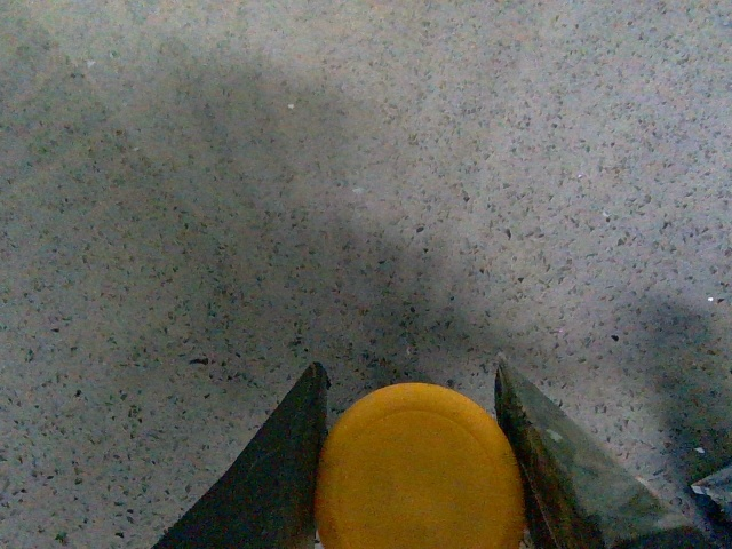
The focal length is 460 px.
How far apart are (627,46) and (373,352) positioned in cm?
19.1

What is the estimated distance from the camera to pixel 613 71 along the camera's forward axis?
8.28 inches

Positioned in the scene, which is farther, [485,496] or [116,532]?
[116,532]

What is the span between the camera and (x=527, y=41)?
220 millimetres

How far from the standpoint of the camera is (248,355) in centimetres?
16.7

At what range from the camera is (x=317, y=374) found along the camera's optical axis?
9.0 centimetres

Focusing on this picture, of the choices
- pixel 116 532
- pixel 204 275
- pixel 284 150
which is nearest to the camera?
pixel 116 532

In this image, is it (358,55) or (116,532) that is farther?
(358,55)

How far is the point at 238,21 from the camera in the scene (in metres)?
0.238

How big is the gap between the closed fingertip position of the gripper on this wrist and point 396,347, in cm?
6.4

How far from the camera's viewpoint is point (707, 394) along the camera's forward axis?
0.502 ft

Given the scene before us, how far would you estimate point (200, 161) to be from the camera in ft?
0.666

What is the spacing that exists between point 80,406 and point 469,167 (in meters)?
0.177

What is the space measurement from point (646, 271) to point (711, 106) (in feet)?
0.299

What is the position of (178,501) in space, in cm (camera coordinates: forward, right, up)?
(14.9, -6.1, -7.3)

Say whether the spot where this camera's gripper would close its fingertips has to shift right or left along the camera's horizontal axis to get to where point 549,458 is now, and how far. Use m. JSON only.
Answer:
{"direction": "right", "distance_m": 0.021}

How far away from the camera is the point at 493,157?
0.640 feet

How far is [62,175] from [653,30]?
0.287 meters

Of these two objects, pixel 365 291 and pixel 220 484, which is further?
pixel 365 291

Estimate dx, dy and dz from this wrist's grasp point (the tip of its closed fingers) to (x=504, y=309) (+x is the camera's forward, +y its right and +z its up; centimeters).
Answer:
(6.6, 4.2, 1.1)

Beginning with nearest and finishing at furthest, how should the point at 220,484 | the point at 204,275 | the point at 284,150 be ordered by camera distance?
the point at 220,484 < the point at 204,275 < the point at 284,150

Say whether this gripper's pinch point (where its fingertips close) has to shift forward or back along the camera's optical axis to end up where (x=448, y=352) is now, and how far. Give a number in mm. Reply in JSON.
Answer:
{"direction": "forward", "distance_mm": 61}

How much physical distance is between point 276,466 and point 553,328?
0.127 metres

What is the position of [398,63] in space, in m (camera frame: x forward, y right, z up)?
(0.219, 0.016, 0.105)

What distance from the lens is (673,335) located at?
6.34 inches

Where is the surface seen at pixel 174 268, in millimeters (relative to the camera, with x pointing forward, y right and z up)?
(182, -77, 5)

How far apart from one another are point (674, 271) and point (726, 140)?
0.232 feet
